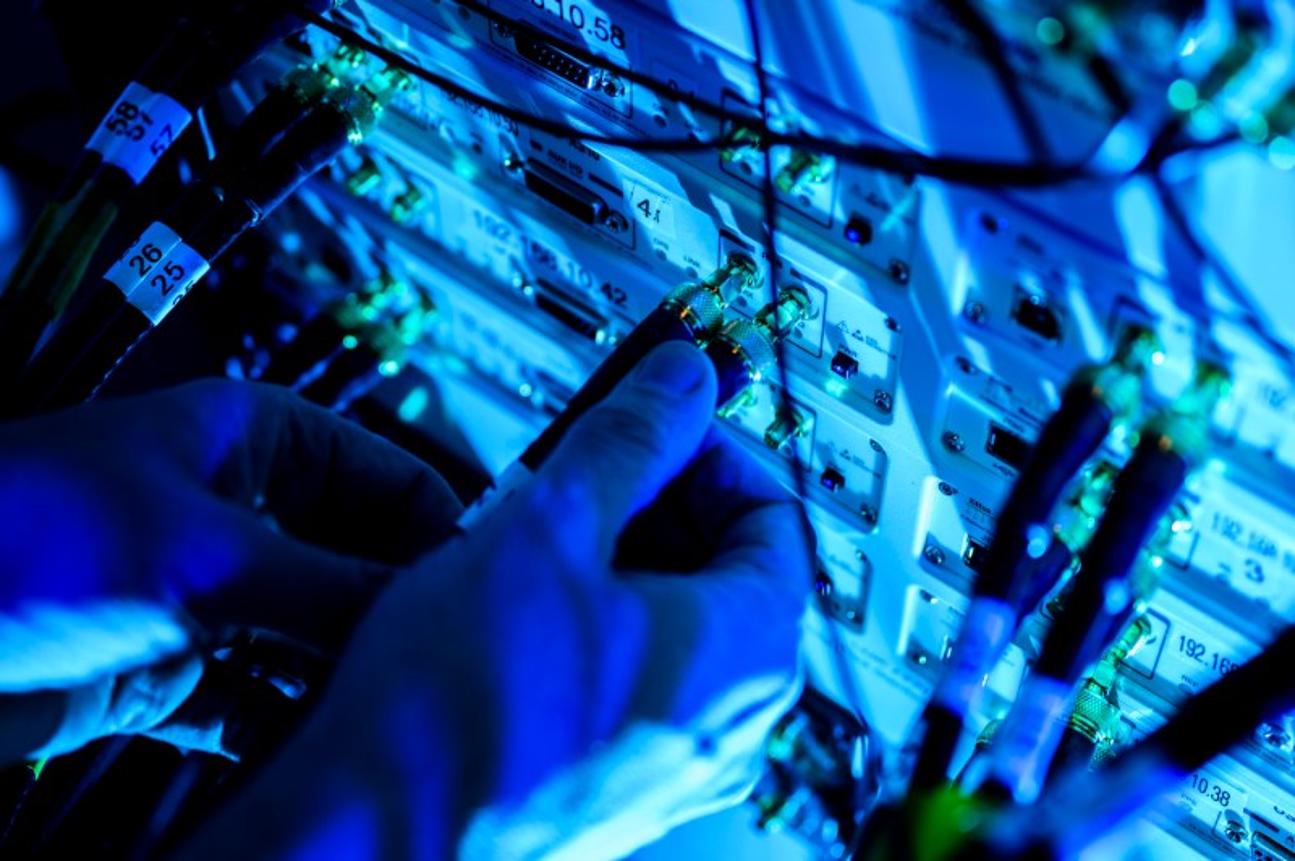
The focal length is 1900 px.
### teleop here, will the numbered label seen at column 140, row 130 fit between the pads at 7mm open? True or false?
false

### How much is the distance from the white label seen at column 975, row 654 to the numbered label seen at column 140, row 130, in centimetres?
approx. 24.3cm

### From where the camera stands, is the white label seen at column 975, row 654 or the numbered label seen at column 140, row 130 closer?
the white label

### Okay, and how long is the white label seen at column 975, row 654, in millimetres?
approx. 25mm

